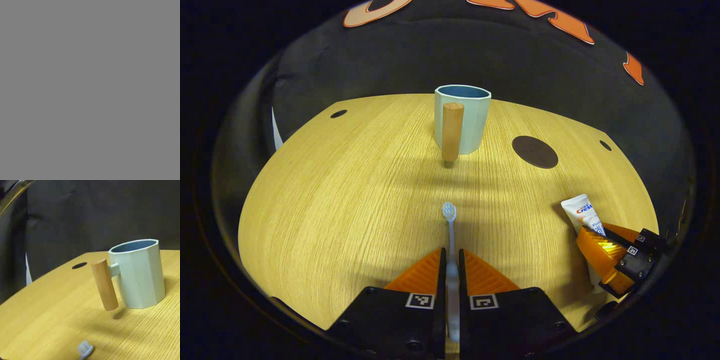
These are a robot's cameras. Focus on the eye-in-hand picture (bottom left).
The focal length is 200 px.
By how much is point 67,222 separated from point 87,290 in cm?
49.8

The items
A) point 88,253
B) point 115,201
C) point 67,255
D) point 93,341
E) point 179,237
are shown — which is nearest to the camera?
point 93,341

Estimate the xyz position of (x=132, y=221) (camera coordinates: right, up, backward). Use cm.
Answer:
(11.4, 17.0, -57.9)

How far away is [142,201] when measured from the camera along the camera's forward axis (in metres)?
0.52

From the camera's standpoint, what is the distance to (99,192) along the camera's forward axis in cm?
63.4

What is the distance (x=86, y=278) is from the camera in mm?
522

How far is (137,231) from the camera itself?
584 millimetres

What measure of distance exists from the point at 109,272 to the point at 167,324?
0.11 meters

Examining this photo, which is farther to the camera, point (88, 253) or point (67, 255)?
point (67, 255)

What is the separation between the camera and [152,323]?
0.23 metres

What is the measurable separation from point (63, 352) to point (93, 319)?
79mm

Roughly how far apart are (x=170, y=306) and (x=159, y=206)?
34.9cm

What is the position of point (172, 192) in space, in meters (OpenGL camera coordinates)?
(0.171, 0.236, -0.440)

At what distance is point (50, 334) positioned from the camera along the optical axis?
1.056 feet

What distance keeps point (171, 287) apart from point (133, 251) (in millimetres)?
122

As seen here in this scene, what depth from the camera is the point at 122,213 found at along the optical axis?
59.7cm

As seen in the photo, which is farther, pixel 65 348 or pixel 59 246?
pixel 59 246

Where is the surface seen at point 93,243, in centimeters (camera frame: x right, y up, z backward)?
(0.5, 11.4, -77.6)

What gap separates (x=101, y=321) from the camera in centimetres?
29.0

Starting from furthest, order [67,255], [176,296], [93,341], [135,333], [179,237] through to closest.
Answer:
[67,255]
[179,237]
[176,296]
[93,341]
[135,333]

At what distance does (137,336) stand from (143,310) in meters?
0.06

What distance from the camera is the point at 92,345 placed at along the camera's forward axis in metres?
0.24
